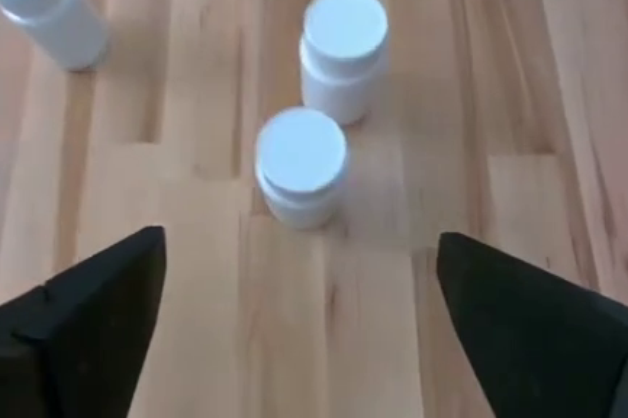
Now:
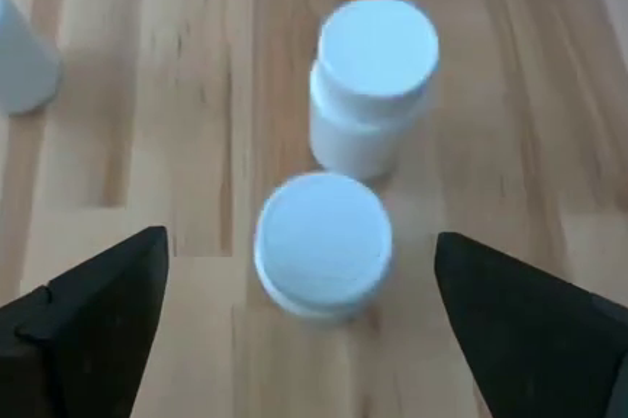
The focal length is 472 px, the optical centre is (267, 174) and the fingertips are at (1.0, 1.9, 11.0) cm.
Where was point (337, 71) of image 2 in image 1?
[315, 41]
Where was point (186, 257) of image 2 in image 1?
[205, 181]
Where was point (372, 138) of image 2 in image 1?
[342, 89]
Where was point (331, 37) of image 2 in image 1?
[313, 16]
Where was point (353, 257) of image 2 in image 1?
[321, 163]
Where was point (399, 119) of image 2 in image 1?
[361, 77]
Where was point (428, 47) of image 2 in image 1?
[381, 25]
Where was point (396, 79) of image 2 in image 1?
[356, 47]
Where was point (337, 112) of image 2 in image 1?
[316, 70]
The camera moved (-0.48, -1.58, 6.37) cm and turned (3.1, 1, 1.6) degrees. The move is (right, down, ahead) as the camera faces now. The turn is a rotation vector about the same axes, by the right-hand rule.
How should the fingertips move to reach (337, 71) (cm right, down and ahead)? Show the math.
Match in image 1: (315, 41)
Lens distortion: small
With the camera's turn undone = (315, 41) rotated by (-3.1, -1, -1.6) degrees = (303, 67)
Parallax in x = 303 - 337 = -34 px
Pixels from centre = 303 - 267 = 36 px
Depth = (focal length · move right - pixels from centre · move ahead) / parallax = (472 · (-0.48) - 36 · 6.37) / (-34) = (-226.56 - 229.32) / (-34) = -455.88 / (-34) = 13.4 cm
Right of the camera = (x - centre x) · depth / focal length = (337 - 267) · 13.4 / 472 = 2.0 cm
Down from the camera = (y - centre y) · depth / focal length = (71 - 174) · 13.4 / 472 = -2.9 cm
From the fingertips = (right, down, depth) - fingertips = (2.0, -2.9, 13.4) - (1.0, 1.9, 11.0) = (1.0, -4.8, 2.4) cm
Between the fingers? no
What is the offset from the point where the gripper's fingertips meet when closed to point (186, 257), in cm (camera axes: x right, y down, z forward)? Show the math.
Match in image 1: (205, 181)
Lens distortion: small
With the camera's turn undone = (205, 181) rotated by (-3.1, -1, -1.6) degrees = (197, 208)
Parallax in y = 208 - 257 = -49 px
Pixels from centre = 208 - 174 = 34 px
Depth = (focal length · move down - pixels from centre · move ahead) / parallax = (472 · (-1.58) - 34 · 6.37) / (-49) = (-745.76 - 216.58) / (-49) = -962.34 / (-49) = 19.6 cm
Right of the camera = (x - centre x) · depth / focal length = (186 - 267) · 19.6 / 472 = -3.4 cm
Down from the camera = (y - centre y) · depth / focal length = (257 - 174) · 19.6 / 472 = 3.4 cm
From the fingertips = (right, down, depth) - fingertips = (-3.4, 3.4, 19.6) - (1.0, 1.9, 11.0) = (-4.4, 1.5, 8.6) cm
Between the fingers? no
